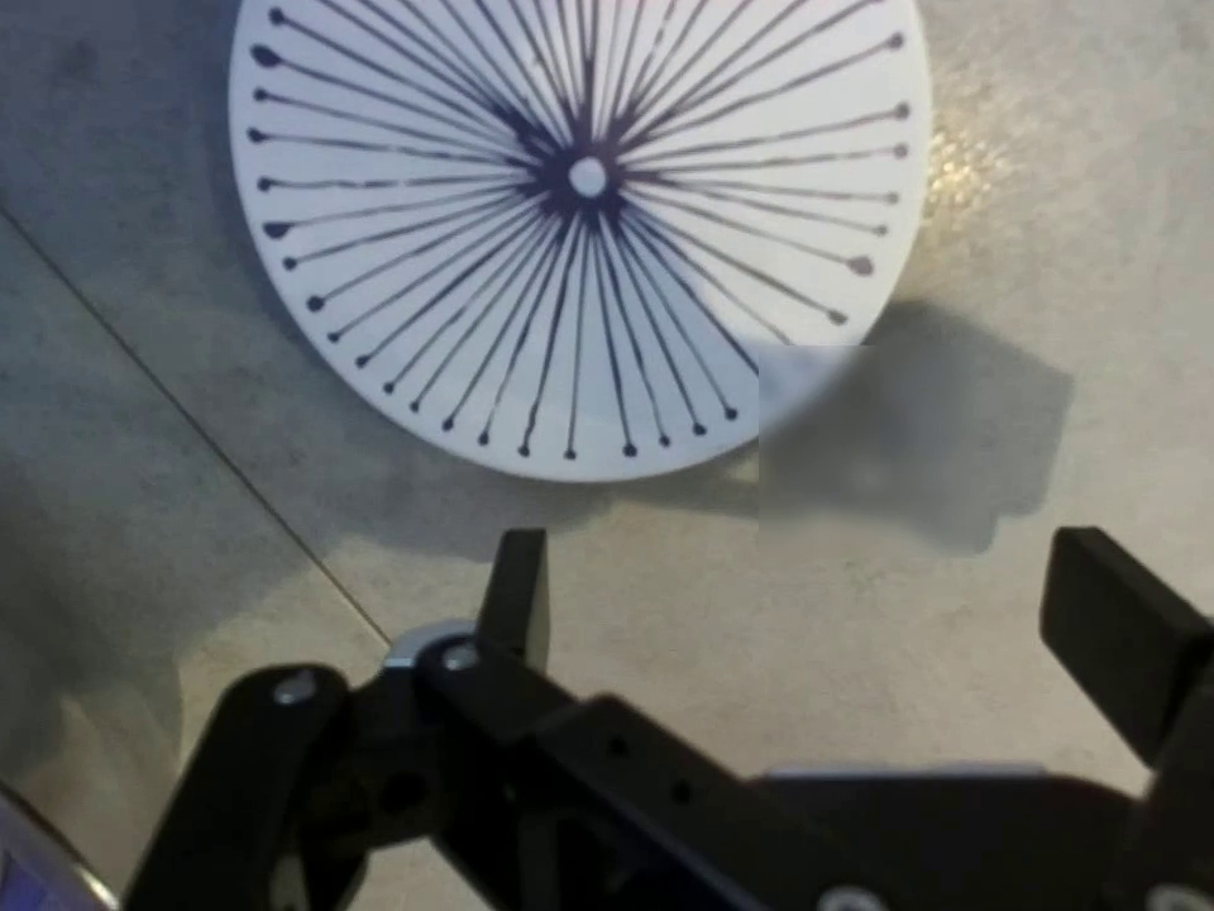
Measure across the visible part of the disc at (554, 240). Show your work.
Real span ≈ 10.1 cm
Endpoints: (256, 240), (912, 240)
Apparent span = 912 - 256 = 656 px
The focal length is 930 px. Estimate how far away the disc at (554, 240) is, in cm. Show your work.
Depth = focal length * real span / apparent span = 930 * 10.1 / 656 = 14.3 cm
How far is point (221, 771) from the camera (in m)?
0.094
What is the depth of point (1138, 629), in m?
0.132
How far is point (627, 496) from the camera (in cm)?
17.3
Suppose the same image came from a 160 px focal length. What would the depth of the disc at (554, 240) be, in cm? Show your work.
Depth = focal length * real span / apparent span = 160 * 10.1 / 656 = 2.5 cm
